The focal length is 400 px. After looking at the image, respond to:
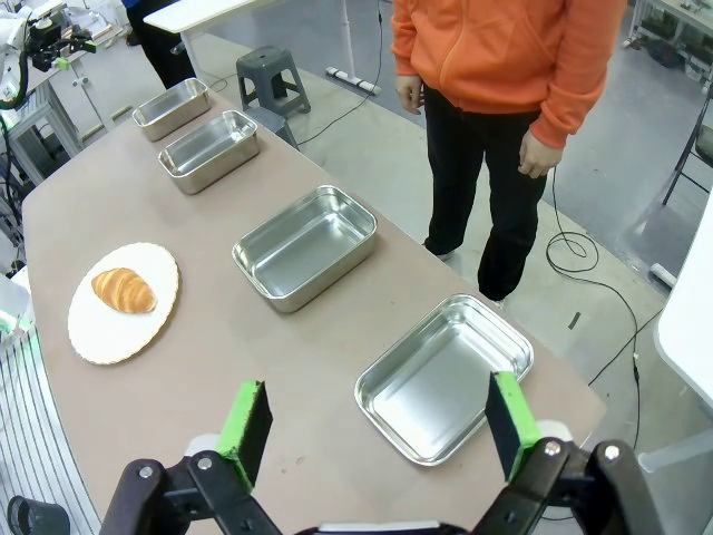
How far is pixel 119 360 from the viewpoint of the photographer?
49.9cm

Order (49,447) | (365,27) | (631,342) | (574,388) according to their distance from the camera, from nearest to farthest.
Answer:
(574,388) → (49,447) → (631,342) → (365,27)

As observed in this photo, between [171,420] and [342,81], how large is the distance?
8.043 ft

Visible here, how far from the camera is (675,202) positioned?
5.251ft

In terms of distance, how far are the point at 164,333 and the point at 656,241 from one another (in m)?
1.942

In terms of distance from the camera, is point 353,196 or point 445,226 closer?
point 353,196

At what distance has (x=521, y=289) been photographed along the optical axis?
1.474 meters

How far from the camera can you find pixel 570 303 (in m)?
1.416

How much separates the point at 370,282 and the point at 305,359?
0.137 metres

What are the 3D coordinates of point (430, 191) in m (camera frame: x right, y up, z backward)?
(0.337, 0.388, -1.795)

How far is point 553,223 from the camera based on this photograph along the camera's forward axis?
162.2 centimetres

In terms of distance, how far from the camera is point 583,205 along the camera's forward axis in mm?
1643

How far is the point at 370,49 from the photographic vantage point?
2.618m

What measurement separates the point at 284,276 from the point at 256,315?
7.0cm

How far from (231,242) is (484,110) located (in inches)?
21.88

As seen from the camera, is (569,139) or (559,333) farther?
(569,139)

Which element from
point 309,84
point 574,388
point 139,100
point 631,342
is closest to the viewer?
point 574,388

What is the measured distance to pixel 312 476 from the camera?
41.2cm

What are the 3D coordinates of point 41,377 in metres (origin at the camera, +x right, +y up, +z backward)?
(-0.683, -0.219, -0.660)

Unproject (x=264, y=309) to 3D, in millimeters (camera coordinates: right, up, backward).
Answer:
(-127, -46, -542)

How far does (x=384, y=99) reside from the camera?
225.0 centimetres

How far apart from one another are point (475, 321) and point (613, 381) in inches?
44.38

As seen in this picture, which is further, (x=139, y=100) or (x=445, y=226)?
(x=139, y=100)
